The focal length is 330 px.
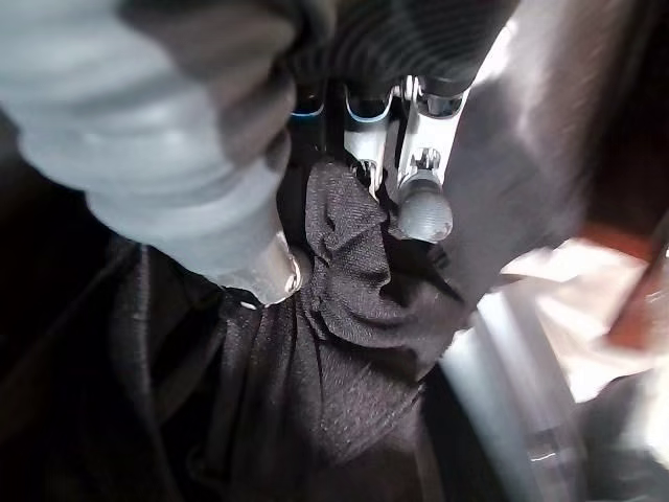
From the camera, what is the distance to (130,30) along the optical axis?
0.037m

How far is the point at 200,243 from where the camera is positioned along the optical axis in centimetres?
6.6

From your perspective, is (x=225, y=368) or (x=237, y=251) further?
(x=225, y=368)

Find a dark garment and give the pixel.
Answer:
[354, 314]

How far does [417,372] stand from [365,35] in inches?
3.90

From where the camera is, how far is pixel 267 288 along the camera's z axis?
0.084 m

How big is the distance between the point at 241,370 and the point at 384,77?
0.304ft

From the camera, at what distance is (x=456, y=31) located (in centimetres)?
6.6

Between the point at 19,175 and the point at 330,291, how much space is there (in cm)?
10.7

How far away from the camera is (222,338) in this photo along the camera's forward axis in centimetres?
10.6

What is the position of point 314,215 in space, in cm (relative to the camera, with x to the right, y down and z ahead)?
(-0.1, -1.6, 10.1)

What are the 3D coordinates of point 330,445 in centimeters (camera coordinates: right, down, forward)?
(0.4, 5.7, 10.6)

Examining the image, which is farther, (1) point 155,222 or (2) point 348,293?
(2) point 348,293

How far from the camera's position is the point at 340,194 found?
0.102 meters

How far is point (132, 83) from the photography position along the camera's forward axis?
4.1 centimetres

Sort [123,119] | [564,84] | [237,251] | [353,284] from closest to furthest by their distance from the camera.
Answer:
[123,119]
[237,251]
[353,284]
[564,84]

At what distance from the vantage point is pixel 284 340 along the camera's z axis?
0.353 feet

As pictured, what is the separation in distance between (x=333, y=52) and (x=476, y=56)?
0.033m
